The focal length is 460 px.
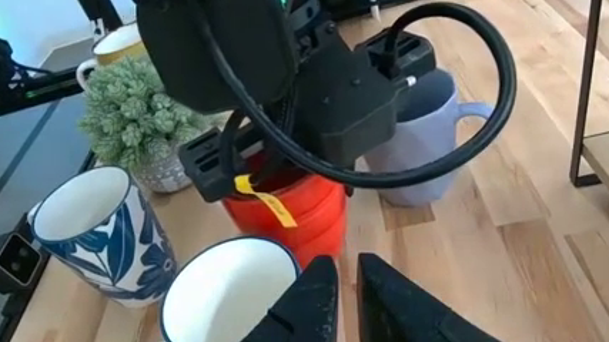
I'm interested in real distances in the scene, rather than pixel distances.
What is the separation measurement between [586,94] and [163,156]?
1.222 ft

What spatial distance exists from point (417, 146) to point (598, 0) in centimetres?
14.7

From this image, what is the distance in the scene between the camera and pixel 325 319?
0.070m

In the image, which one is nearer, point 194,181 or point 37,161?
point 194,181

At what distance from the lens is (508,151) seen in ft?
1.428

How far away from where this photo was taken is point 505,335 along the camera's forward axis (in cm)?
30.7

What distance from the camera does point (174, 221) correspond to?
486mm

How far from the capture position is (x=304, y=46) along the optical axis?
0.860 ft

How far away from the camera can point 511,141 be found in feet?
1.456

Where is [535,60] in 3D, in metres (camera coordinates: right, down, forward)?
(0.263, -0.125, 0.531)

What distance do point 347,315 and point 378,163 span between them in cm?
12.7

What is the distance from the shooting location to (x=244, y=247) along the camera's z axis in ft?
0.947

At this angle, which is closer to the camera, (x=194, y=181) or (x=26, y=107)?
(x=194, y=181)

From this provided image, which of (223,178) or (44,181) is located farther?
(44,181)

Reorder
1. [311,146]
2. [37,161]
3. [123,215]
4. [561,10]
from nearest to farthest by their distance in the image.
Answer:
[311,146] → [123,215] → [561,10] → [37,161]

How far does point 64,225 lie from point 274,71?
0.891 feet

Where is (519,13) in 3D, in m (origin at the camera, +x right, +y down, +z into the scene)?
(0.284, -0.207, 0.619)

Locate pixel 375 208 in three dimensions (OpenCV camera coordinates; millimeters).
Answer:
(66, 35, 425)

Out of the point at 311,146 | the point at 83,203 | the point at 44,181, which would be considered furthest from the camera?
the point at 44,181

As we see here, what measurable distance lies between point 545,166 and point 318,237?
8.89 inches

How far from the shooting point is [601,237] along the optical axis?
1.126 feet

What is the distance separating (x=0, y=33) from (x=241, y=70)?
12.383ft

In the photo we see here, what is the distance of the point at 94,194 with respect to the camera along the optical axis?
1.286 feet
